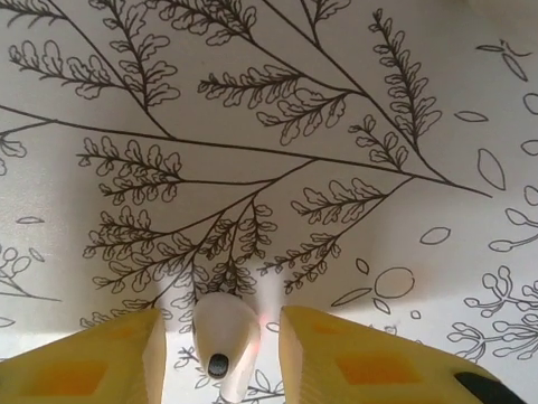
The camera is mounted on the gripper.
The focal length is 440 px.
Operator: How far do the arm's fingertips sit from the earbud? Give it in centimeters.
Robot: 0.3 cm
